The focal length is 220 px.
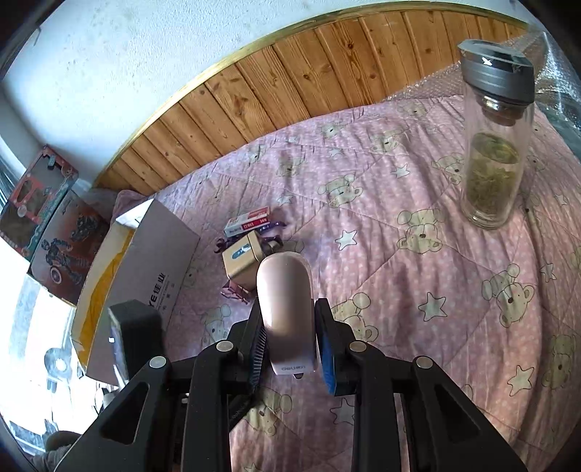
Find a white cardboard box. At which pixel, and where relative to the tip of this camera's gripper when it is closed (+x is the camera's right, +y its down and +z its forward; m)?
(145, 264), offset (-0.224, -0.007, 0.161)

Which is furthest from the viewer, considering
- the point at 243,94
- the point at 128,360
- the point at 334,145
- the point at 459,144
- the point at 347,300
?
the point at 243,94

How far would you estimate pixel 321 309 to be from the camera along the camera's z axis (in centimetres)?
11.0

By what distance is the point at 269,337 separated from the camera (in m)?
0.093

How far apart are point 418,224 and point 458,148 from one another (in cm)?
16.5

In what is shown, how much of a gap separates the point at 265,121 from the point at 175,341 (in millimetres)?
503

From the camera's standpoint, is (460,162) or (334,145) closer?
(460,162)

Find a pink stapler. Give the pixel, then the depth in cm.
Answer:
(286, 308), 9.2 cm

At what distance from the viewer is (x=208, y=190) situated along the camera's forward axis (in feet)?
1.613

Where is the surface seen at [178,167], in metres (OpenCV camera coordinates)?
(-0.361, -0.251, 0.626)

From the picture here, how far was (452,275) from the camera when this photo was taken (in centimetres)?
17.5

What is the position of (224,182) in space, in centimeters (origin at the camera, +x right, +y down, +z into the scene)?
(-15.1, -14.5, 48.0)

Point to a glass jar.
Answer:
(494, 152)

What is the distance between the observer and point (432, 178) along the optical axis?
0.240 m

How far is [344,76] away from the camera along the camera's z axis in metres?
0.357

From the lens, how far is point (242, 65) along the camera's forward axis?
355 millimetres

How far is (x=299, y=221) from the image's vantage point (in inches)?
12.07

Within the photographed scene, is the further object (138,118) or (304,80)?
(138,118)

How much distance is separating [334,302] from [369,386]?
0.167m

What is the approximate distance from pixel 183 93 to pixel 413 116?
0.517 metres
